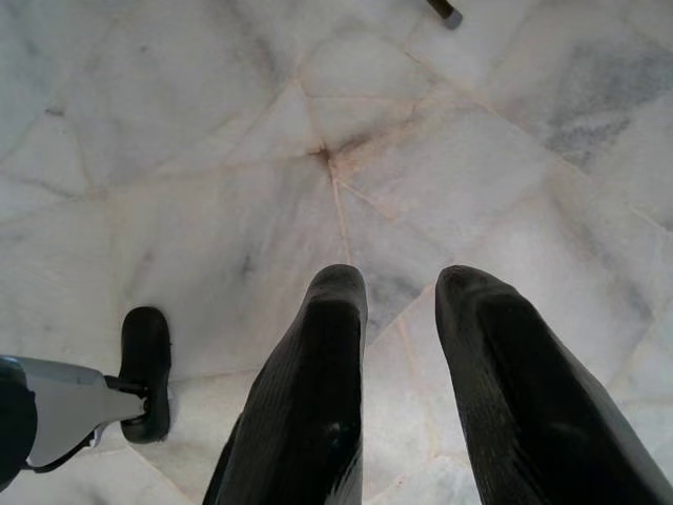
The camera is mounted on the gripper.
In this picture, how far from the camera is the spot at (140, 386)? 21.9 inches
I'd like the distance from the camera to the spot at (469, 124). 26.5 inches
Checking: how far is the spot at (92, 148) from my camera right now? 27.2 inches
How far off is the spot at (78, 235) from whoever took this picture? 26.4 inches
The spot at (634, 227) is how far from the spot at (78, 235)? 34.2 inches
How far would I have to move to get from the spot at (208, 158) to the spot at (49, 301) in a straight line? 13.2 inches
